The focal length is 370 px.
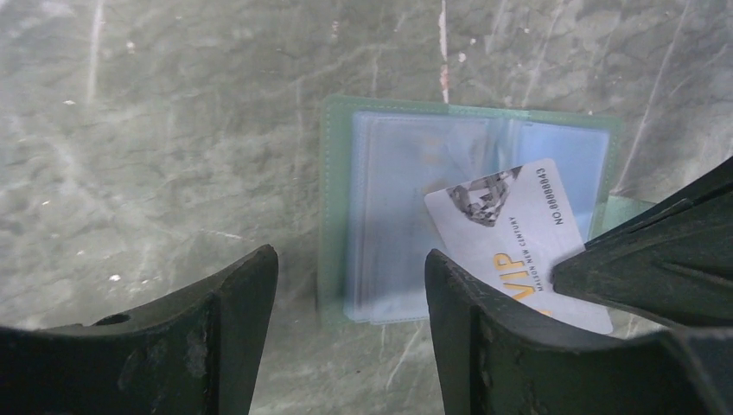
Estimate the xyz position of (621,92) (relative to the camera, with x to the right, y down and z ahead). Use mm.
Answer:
(137, -63, 198)

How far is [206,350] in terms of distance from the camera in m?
0.082

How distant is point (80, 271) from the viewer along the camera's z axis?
0.478 ft

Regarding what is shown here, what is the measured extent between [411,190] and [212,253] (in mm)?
93

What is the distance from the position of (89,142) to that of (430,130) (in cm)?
13.7

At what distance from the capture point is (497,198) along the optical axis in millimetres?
151

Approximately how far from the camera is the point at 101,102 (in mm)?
135

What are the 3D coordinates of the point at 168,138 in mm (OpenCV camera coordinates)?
(-77, -28, 144)

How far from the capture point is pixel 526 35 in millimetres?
175

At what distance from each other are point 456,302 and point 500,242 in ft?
0.238

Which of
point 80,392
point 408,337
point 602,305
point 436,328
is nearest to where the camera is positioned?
point 80,392

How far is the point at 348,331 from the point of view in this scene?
18.4cm

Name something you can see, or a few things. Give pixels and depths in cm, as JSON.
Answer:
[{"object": "credit cards", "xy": [511, 234], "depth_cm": 15.5}, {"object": "card holder", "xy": [389, 199], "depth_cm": 17.4}]

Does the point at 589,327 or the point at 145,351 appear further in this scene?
the point at 589,327

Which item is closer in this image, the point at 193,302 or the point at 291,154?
the point at 193,302

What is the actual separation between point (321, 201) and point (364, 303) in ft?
0.182

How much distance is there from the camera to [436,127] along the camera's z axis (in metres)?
0.172

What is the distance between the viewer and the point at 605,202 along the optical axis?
210mm
